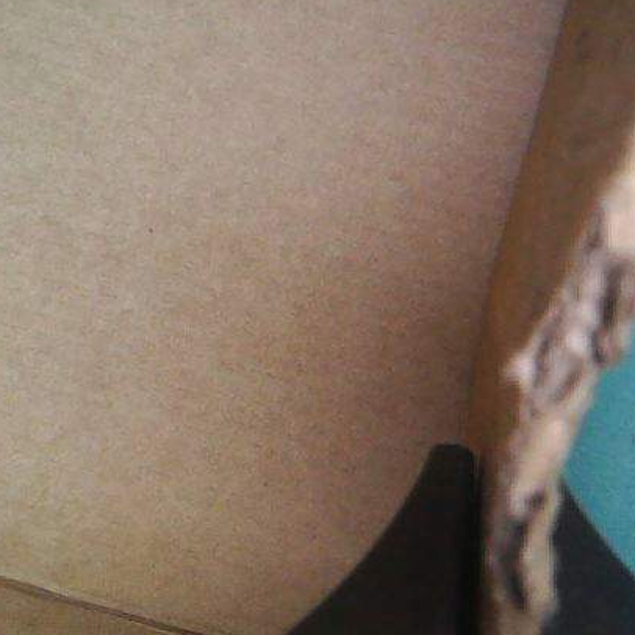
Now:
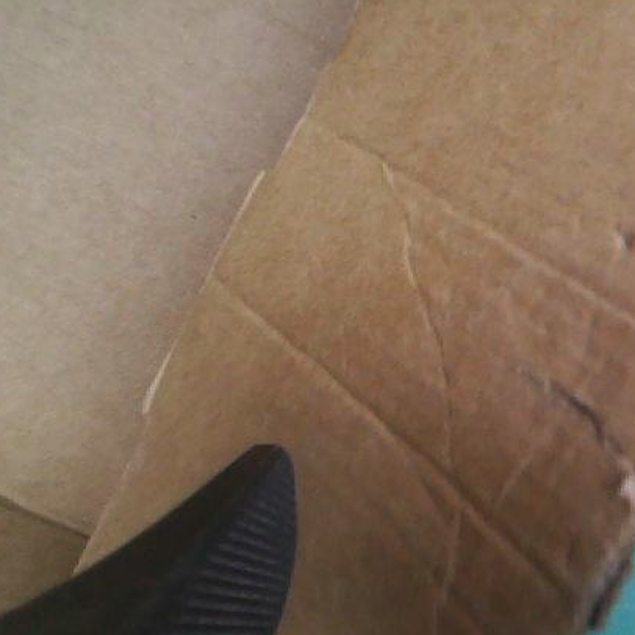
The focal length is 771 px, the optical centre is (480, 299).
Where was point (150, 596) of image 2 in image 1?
on the gripper
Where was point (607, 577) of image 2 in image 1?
moved
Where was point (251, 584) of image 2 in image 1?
on the gripper
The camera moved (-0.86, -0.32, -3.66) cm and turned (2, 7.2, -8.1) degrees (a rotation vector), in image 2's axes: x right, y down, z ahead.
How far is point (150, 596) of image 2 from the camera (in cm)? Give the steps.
Match in image 1: it moves with the camera, so can't triangulate
Depth ~ 7.7 cm
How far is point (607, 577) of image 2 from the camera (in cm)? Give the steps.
Match in image 1: it moved, so can't triangulate
Depth ~ 10.2 cm
